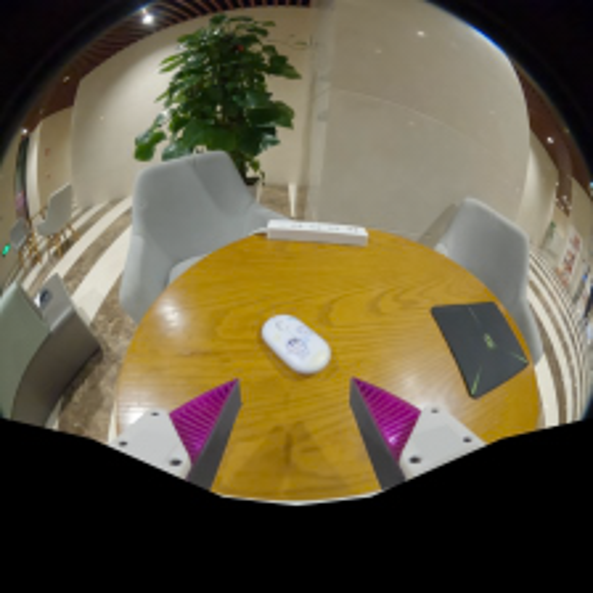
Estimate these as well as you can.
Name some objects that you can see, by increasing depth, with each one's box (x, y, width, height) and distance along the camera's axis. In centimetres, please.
1. white computer mouse: [262, 315, 69, 58]; 29.8 cm
2. white power strip: [267, 220, 101, 26]; 50.9 cm
3. gray chair: [119, 151, 167, 172]; 89.1 cm

